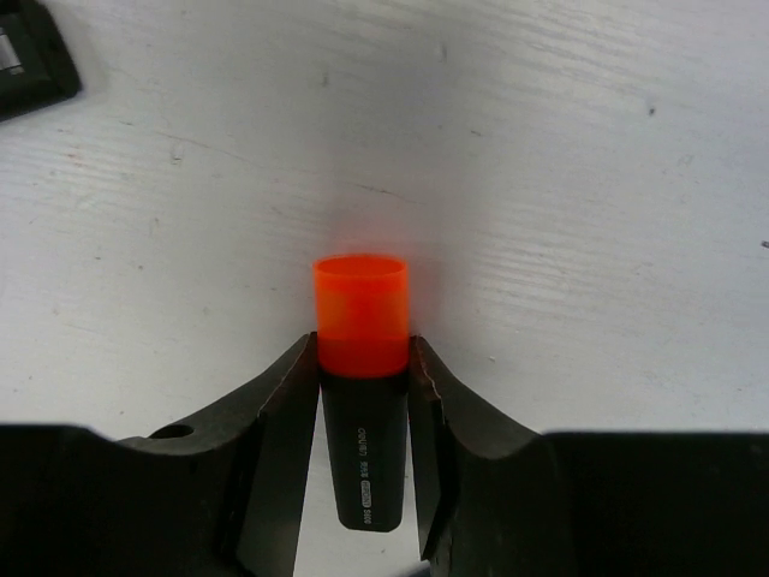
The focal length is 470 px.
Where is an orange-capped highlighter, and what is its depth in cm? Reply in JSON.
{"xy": [362, 289], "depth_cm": 12.4}
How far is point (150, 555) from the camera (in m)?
0.050
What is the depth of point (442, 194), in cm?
12.9
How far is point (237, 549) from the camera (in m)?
0.070
